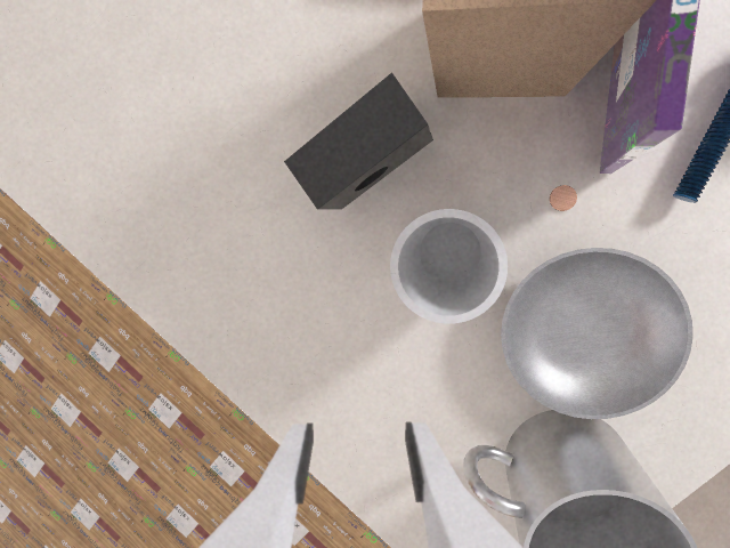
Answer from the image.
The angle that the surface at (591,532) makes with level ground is 90 deg.
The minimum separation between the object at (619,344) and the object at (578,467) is 0.7 centimeters.
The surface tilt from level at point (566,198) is 0 deg.
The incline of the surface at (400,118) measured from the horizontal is 0 deg.
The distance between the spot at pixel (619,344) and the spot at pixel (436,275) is 14.9 centimeters.
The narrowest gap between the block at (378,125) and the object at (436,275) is 4.7 centimeters.
